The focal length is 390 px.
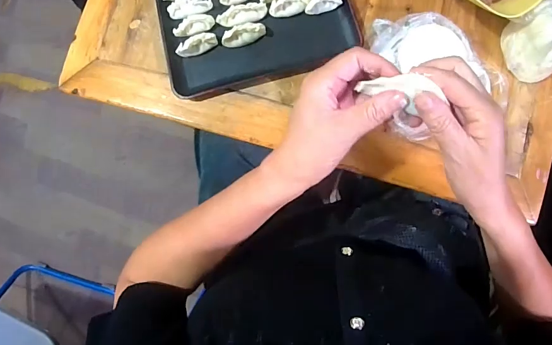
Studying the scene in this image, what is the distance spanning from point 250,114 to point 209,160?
12.6cm

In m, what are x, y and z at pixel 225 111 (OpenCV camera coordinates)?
(-0.059, -0.072, 0.448)

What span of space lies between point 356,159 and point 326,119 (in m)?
0.172

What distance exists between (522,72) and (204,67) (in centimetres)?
39.3

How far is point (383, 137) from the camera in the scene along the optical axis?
1.442 ft

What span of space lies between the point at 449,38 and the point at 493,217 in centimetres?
23.3

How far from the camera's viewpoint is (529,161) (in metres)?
0.429

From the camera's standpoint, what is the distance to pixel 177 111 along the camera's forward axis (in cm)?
45.2

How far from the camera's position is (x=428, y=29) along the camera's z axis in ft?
1.328

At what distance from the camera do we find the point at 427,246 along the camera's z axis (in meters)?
0.398

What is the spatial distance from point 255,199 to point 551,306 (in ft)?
1.080

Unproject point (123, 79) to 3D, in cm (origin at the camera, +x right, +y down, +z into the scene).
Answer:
(-19.2, -11.7, 45.2)

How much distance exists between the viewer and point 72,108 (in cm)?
111.8

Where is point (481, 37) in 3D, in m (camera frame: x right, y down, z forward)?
(0.265, -0.174, 0.430)

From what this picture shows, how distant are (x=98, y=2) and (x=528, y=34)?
0.557m

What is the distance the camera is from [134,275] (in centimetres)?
37.6

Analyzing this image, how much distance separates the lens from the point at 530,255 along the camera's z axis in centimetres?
29.6

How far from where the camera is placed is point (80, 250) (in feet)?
3.634
